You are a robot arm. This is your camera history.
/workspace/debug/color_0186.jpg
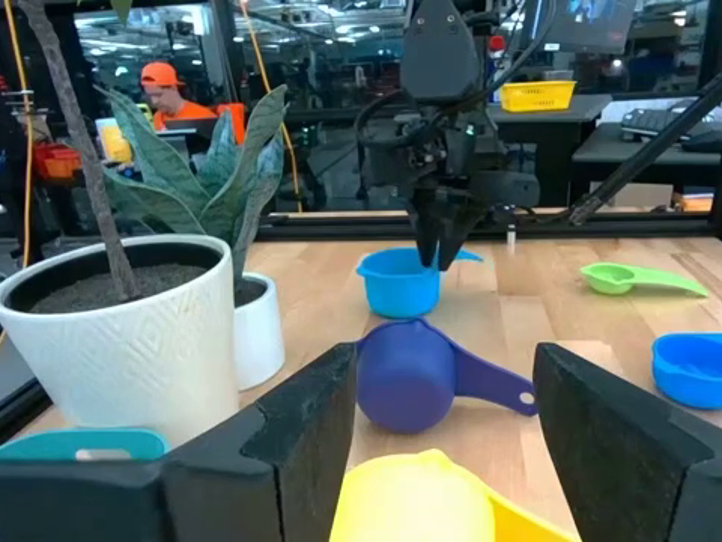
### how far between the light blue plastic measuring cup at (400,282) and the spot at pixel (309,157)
Just about 3.00 m.

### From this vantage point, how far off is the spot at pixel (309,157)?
It's 3.37 m away.

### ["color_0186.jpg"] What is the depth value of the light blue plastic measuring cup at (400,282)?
Its depth is about 0.50 m.

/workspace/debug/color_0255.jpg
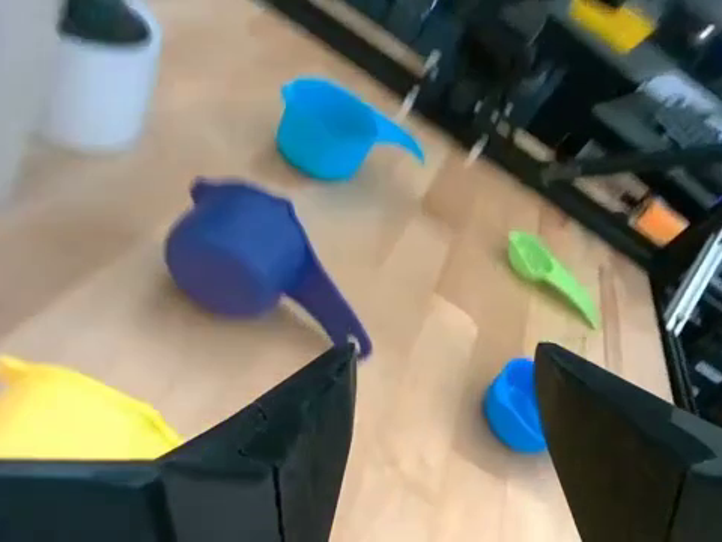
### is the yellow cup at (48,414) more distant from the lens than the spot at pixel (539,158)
no

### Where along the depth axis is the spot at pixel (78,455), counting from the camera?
It's 0.16 m away.

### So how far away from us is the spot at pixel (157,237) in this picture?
The camera is 0.32 m from the spot at pixel (157,237).

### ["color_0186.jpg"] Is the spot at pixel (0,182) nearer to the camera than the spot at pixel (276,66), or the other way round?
The spot at pixel (0,182), by the look of it.

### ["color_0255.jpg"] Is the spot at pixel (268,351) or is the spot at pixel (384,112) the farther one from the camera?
My answer is the spot at pixel (384,112).

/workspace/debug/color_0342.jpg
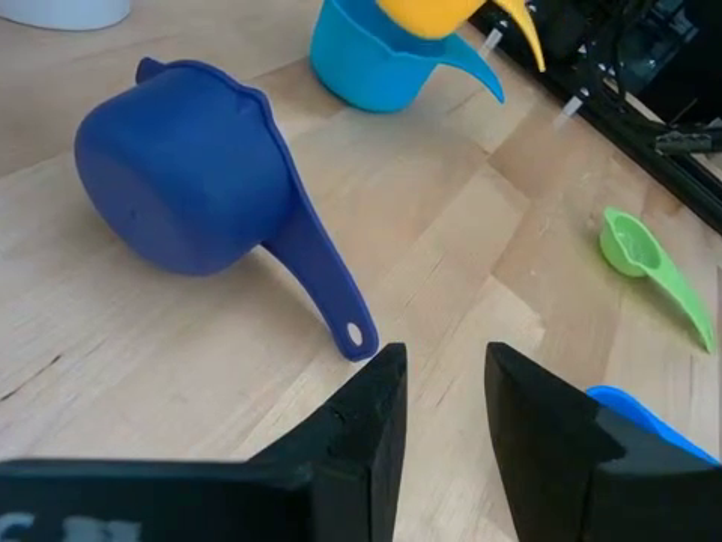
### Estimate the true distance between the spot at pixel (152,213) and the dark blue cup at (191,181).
Around 0.02 m, point to point.

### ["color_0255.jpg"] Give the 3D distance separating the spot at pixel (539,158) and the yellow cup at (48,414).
Somewhere around 0.62 m.

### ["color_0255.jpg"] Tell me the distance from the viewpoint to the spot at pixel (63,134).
The camera is 0.33 m from the spot at pixel (63,134).

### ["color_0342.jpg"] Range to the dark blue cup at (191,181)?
It's roughly 0.17 m from the lens.

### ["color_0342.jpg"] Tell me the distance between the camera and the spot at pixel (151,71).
The camera is 0.19 m from the spot at pixel (151,71).

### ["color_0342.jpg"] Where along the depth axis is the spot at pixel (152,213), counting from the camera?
I'd say 0.17 m.

